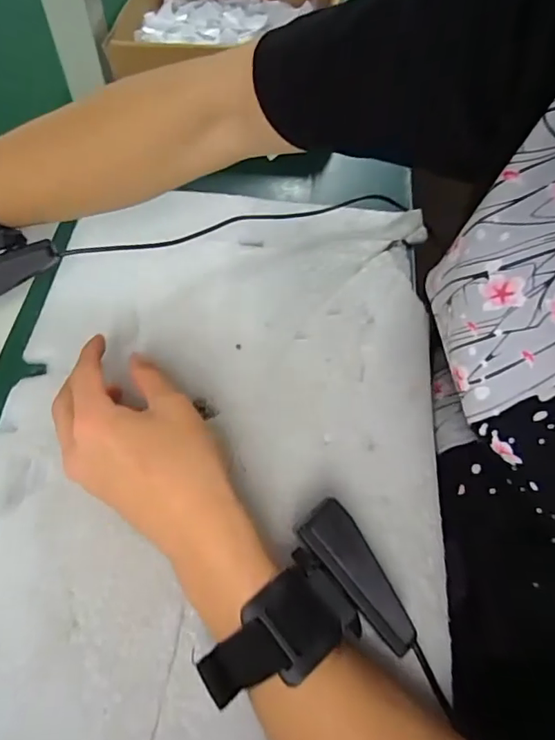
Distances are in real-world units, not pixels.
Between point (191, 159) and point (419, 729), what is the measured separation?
0.307 m

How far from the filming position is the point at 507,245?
25.0 cm

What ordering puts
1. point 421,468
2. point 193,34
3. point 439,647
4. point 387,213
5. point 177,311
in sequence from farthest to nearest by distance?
point 193,34 > point 387,213 > point 177,311 > point 421,468 > point 439,647

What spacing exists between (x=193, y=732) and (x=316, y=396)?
0.624 feet

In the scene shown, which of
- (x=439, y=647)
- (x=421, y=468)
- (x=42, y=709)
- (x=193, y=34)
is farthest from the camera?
(x=193, y=34)

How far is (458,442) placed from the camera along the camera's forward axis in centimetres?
38.4

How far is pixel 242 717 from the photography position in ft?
0.878

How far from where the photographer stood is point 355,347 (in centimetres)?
36.4

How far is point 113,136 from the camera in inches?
11.24

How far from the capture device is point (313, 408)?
0.347m

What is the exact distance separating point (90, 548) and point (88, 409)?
89 millimetres

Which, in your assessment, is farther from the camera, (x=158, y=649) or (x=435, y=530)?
(x=435, y=530)

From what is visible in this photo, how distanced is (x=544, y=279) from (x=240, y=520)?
0.593 feet

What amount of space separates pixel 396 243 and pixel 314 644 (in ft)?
0.963

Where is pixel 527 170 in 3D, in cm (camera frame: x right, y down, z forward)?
(10.3, -8.7, 22.5)

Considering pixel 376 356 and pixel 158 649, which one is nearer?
pixel 158 649

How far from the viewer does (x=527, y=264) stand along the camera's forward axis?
9.91 inches

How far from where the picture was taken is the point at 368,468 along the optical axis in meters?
0.330

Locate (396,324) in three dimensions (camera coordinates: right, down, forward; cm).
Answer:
(7.9, -3.6, 37.4)

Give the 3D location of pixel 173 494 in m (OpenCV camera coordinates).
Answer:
(-0.054, 0.059, 0.254)

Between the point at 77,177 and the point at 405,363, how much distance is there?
0.246 meters

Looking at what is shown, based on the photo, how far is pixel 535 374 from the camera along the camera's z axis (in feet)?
0.881
